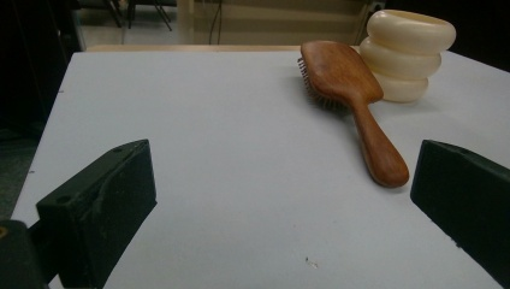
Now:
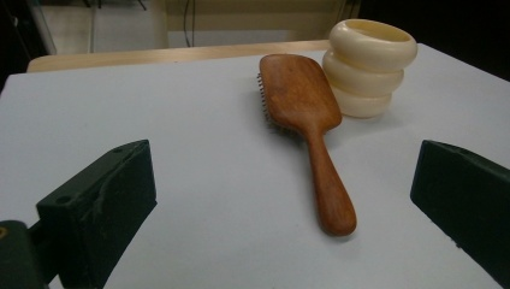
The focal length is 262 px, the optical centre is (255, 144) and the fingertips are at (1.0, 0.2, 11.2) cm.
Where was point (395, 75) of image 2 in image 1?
[433, 58]
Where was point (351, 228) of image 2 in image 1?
[405, 178]
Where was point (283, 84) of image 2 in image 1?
[326, 62]
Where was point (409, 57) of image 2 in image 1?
[448, 39]
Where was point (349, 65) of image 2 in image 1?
[388, 48]
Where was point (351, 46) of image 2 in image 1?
[391, 29]
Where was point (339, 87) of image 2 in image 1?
[378, 71]
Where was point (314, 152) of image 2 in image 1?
[361, 116]
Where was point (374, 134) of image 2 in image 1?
[413, 115]
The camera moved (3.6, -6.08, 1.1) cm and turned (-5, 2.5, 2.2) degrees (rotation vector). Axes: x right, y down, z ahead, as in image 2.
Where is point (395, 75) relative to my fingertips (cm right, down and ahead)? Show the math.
In image 1: (433, 58)
Lens distortion: small
Corrected for the turn = (433, 58) rotated by (5, -2.5, -2.2) degrees = (419, 28)
Shift in y = 28 - 75 = -47 px
Pixels from centre = 28 - 144 = -116 px
Depth = (focal length × move down - pixels from centre × move ahead) / shift = (262 × (-6.08) - (-116) × 1.1) / (-47) = (-1592.96 - (-127.6)) / (-47) = -1465.36 / (-47) = 31.2 cm
Right of the camera ≈ 16.9 cm
Down from the camera ≈ -8.3 cm
From the fingertips = (right, down, depth) - fingertips = (16.9, -8.3, 31.2) - (1.0, 0.2, 11.2) = (15.9, -8.5, 20.0) cm
Is that point where the fingertips would close? no
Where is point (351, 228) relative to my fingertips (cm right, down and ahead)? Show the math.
In image 1: (405, 178)
Lens distortion: small
Corrected for the turn = (405, 178) rotated by (5, -2.5, -2.2) degrees = (390, 149)
Shift in y = 149 - 228 = -79 px
Pixels from centre = 149 - 144 = 5 px
Depth = (focal length × move down - pixels from centre × move ahead) / shift = (262 × (-6.08) - 5 × 1.1) / (-79) = (-1592.96 - 5.5) / (-79) = -1598.46 / (-79) = 20.2 cm
Right of the camera = (x - centre x) × depth / focal length = (351 - 255) × 20.2 / 262 = 7.4 cm
Down from the camera = (y - centre y) × depth / focal length = (228 - 144) × 20.2 / 262 = 6.5 cm
From the fingertips = (right, down, depth) - fingertips = (7.4, 6.5, 20.2) - (1.0, 0.2, 11.2) = (6.4, 6.3, 9.0) cm
Is that point where the fingertips would close? no
